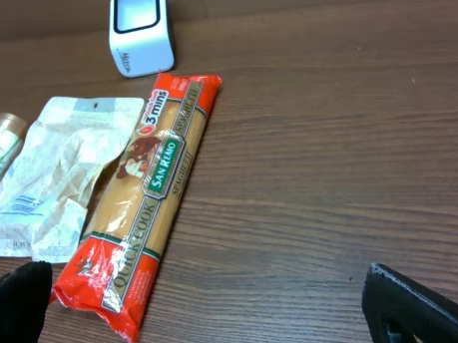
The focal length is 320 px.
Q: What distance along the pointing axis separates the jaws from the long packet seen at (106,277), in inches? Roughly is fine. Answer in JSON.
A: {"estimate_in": 5}
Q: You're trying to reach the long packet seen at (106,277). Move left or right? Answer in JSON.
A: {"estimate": "left"}
